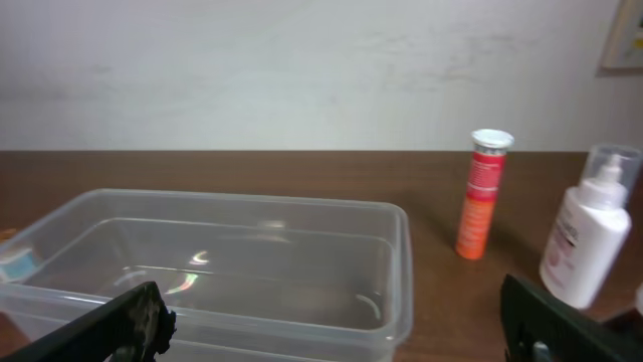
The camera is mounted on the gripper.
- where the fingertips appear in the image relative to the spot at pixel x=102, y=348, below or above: above
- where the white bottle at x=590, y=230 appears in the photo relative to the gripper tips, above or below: above
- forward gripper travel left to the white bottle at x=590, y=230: 5.6 in
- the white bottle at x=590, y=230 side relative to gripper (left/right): right
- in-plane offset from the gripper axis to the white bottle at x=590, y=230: right by 8.3 in; down by 2.7 in
